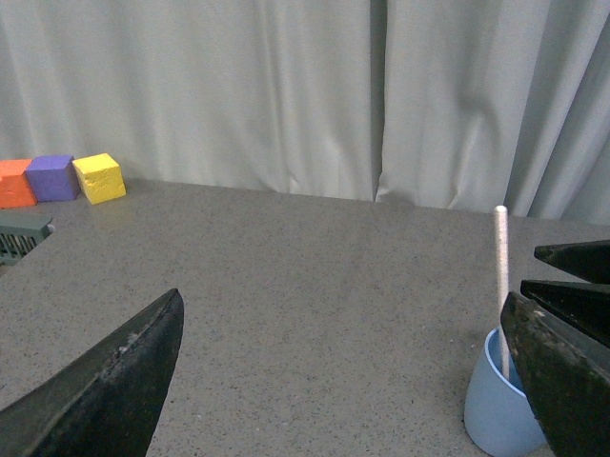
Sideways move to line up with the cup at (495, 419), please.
5.5 inches right
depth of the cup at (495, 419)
11.8 inches
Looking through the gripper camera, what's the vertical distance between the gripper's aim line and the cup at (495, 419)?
8.3 inches down
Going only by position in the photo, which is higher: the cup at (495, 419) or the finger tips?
the finger tips
